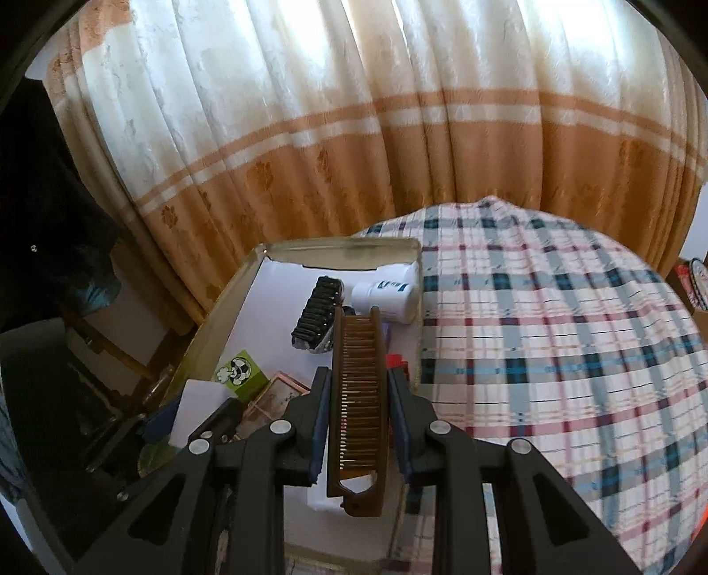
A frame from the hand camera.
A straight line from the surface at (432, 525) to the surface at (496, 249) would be two hundred ninety-one millimetres long.
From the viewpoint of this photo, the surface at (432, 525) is one hundred thirty-two millimetres away.
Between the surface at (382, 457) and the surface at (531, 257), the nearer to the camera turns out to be the surface at (382, 457).
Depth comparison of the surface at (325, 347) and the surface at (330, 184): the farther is the surface at (330, 184).
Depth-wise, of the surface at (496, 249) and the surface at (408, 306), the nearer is the surface at (408, 306).
